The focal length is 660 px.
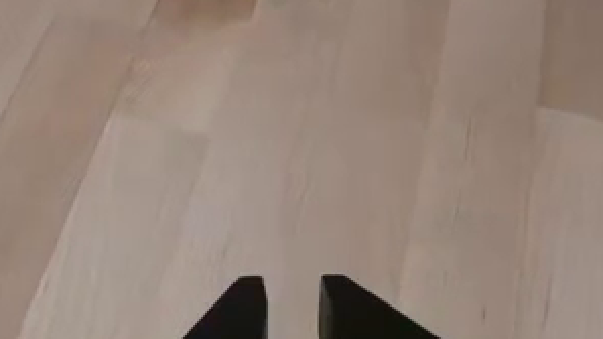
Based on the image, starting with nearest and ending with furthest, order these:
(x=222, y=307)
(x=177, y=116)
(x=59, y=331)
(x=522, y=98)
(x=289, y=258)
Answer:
(x=222, y=307) → (x=59, y=331) → (x=289, y=258) → (x=177, y=116) → (x=522, y=98)

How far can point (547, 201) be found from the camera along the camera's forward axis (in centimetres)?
29.4

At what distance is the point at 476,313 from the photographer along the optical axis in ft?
0.881

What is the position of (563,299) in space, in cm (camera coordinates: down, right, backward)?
(5.2, 10.4, -27.5)

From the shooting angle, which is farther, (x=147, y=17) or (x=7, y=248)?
(x=147, y=17)

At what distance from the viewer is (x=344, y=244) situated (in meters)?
0.276

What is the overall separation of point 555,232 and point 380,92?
0.096m

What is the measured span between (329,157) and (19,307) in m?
0.145

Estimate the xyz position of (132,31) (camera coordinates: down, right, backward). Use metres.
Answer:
(-0.067, -0.082, -0.313)

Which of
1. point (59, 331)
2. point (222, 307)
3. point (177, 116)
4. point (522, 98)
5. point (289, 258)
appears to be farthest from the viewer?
point (522, 98)

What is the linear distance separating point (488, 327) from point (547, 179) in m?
0.074

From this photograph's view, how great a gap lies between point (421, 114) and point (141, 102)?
0.128 m

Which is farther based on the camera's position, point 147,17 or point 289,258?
point 147,17

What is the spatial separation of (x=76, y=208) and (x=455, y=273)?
16.0cm

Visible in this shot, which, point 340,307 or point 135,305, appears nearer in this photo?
point 340,307

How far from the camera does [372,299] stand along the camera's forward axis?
0.313 ft

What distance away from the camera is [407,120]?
0.306 meters

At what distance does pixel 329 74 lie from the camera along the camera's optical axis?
31.3 centimetres

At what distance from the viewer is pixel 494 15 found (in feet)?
1.108

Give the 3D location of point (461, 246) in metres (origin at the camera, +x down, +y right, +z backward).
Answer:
(0.032, 0.065, -0.281)

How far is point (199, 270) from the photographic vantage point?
26.4 cm

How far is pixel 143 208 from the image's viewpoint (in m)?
0.274

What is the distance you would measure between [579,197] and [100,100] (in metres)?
0.215
